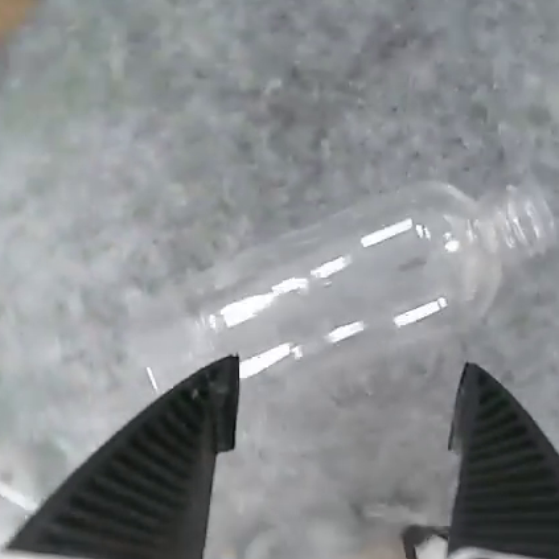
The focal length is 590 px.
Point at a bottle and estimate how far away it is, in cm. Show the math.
Location: (403, 268)
Edges: (137, 357), (553, 219)
Span in pixels = √((553 - 137)² + (357 - 219)²) = 438 px
Actual span ≈ 14.0 cm
Distance = focal length × actual span / span in pixels = 590 × 14.0 / 438 = 18.9 cm
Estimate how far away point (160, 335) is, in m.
0.199
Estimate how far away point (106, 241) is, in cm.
19.1
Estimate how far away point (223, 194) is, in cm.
18.2
